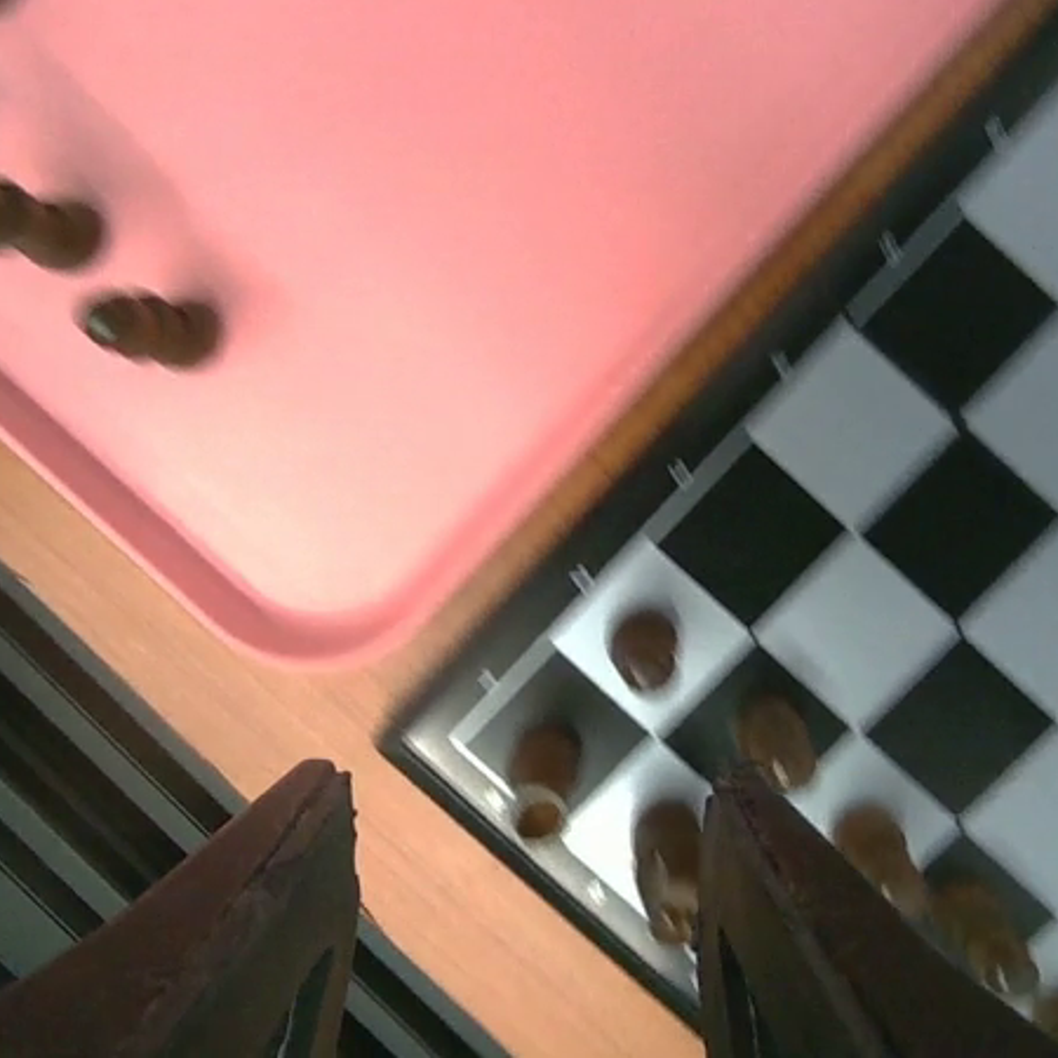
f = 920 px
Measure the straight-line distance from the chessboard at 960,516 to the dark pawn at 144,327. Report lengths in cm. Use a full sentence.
The real-world distance between the chessboard at 960,516 and the dark pawn at 144,327 is approximately 17.7 centimetres.

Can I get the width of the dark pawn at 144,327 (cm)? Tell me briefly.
For the dark pawn at 144,327, the width is 1.4 centimetres.

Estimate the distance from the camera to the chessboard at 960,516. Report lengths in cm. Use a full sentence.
From the viewpoint of this photo, the chessboard at 960,516 is 19.9 centimetres away.

